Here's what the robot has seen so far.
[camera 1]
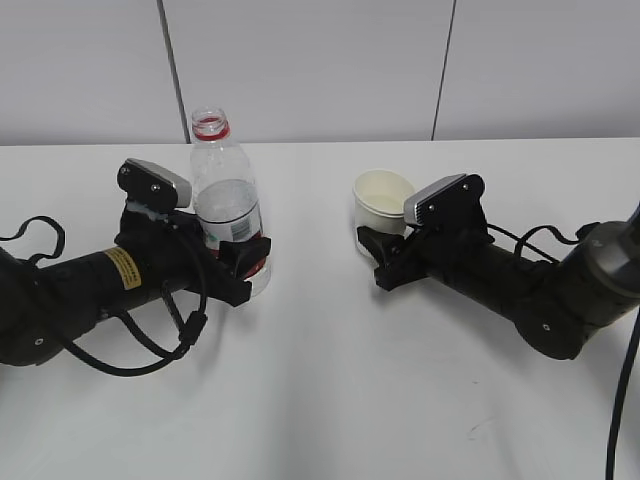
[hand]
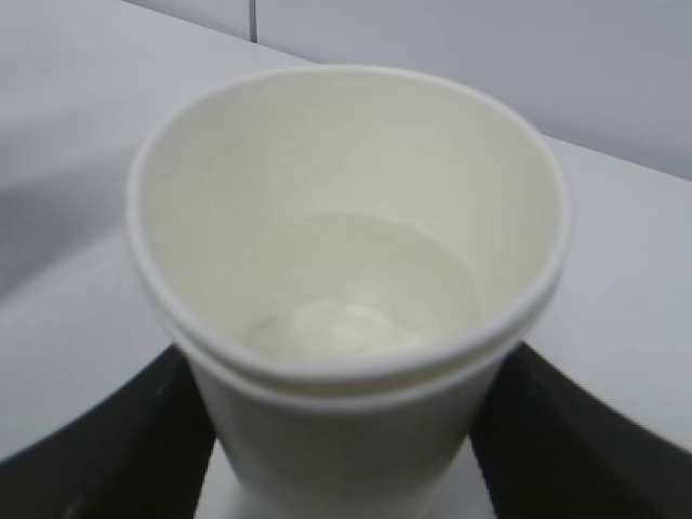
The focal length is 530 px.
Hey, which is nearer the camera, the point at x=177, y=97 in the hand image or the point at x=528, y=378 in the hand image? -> The point at x=528, y=378 in the hand image.
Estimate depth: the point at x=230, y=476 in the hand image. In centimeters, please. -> About 13.9 centimetres.
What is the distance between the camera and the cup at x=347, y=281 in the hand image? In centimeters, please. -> About 13.7 centimetres.
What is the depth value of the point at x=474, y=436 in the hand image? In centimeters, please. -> About 11.4 centimetres.
